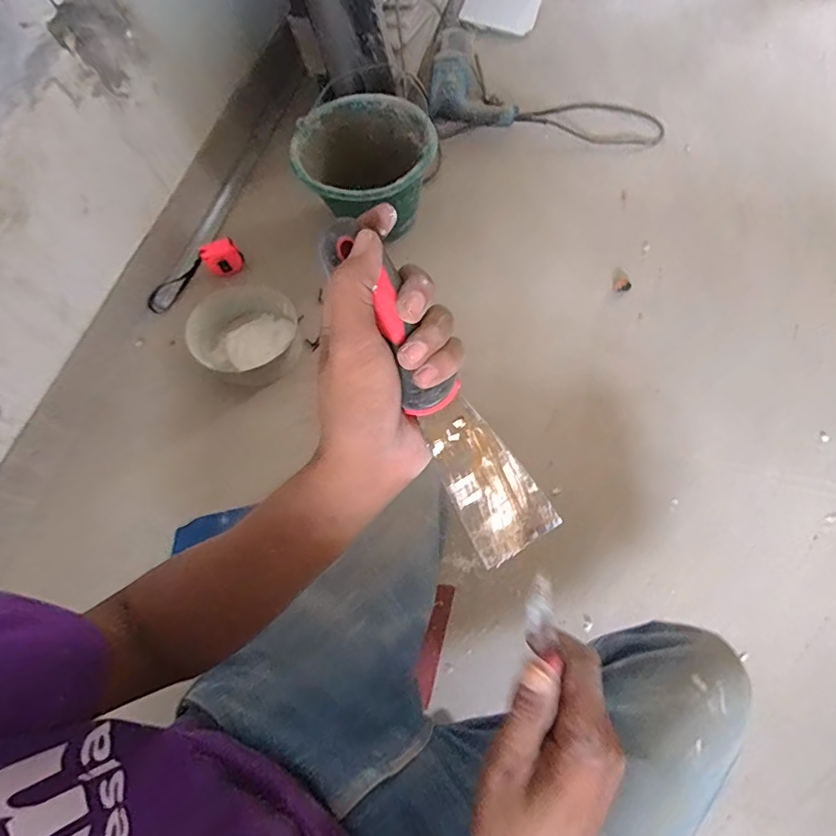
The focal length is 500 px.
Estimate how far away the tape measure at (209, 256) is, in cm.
100.1
